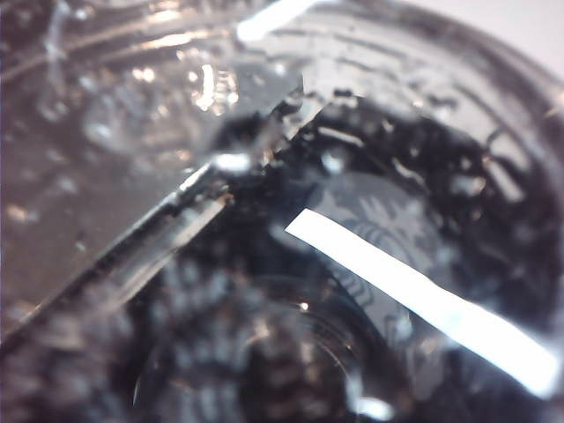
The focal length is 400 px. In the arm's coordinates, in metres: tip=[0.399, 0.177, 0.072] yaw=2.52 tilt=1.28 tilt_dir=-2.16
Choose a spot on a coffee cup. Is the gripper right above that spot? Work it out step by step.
Coffee cup: pixel (291, 220)
Spot straight below the gripper: (269, 415)
Gap right in the picture ≈ 0.006 m
Gap up in the picture ≈ 0.077 m
Picture right, in the arm's axes = (cos(yaw), sin(yaw)) = (cos(2.52), sin(2.52)) = (-0.813, 0.582)
Picture up, in the arm's axes = (-sin(yaw), cos(yaw)) = (-0.582, -0.813)
Move = gap right * picture right + gap up * picture up = 0.006 * (-0.813, 0.582) + 0.077 * (-0.582, -0.813) = (-0.050, -0.059) m
New position = tip + move = (0.399, 0.177) + (-0.050, -0.059) = (0.349, 0.118) m
Distance to move = sqrt((-0.050)^2 + (-0.059)^2) = 0.077 m
Lined up (within 0.02 m)? 0.077 >= 0.02, so no
